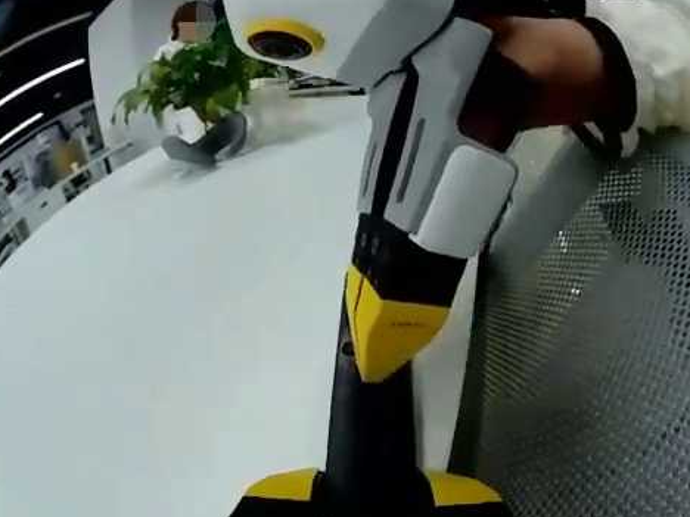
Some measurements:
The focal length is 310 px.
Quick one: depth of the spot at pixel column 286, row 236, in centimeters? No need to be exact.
28cm or so.
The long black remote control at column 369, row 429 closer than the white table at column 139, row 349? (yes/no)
Yes.
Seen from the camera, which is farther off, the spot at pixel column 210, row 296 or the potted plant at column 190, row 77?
Probably the potted plant at column 190, row 77.
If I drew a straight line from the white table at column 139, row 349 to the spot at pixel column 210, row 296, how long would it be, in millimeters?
69mm
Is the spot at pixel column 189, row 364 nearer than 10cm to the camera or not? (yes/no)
No.
